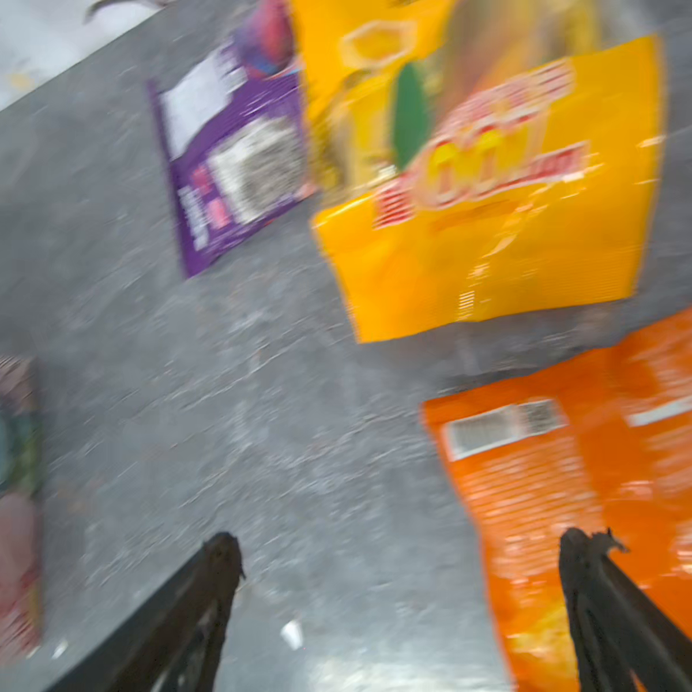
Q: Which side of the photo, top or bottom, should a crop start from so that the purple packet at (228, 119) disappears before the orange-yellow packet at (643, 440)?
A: Top.
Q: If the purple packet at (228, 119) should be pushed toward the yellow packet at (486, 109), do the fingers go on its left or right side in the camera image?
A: Left.
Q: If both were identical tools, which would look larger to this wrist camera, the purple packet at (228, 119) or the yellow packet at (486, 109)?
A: The yellow packet.
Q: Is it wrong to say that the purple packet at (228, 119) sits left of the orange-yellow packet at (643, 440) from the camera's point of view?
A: No.
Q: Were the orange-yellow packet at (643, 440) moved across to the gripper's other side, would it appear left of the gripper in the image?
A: Yes.
